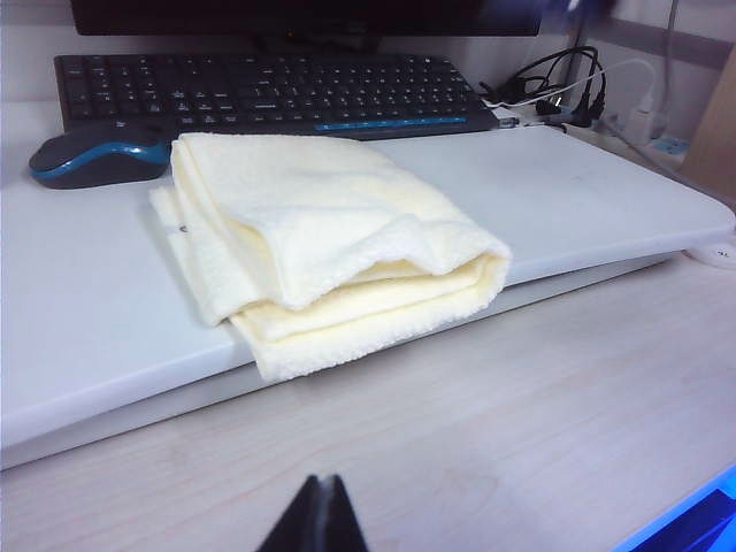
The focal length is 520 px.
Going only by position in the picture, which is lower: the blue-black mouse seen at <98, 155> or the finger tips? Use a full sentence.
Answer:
The finger tips are lower in the picture.
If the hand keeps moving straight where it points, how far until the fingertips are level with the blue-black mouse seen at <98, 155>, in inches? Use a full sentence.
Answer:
The blue-black mouse seen at <98, 155> lies ahead of the gripper tips, along the gripper axis, by 12 inches.
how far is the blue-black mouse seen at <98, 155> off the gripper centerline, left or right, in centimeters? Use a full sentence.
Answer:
The left-right offset of the blue-black mouse seen at <98, 155> with respect to the end effector is 19 centimeters to the left.
